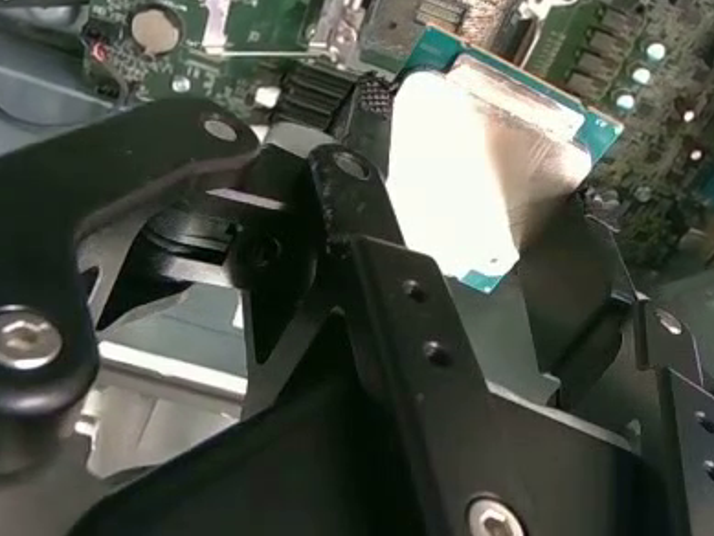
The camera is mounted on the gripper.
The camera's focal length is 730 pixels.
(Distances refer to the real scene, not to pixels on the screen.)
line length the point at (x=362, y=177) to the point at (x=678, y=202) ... 284mm.
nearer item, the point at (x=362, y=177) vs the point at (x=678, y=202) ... The point at (x=362, y=177).
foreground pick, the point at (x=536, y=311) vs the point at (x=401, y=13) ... The point at (x=536, y=311).
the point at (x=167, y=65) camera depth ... 333mm.
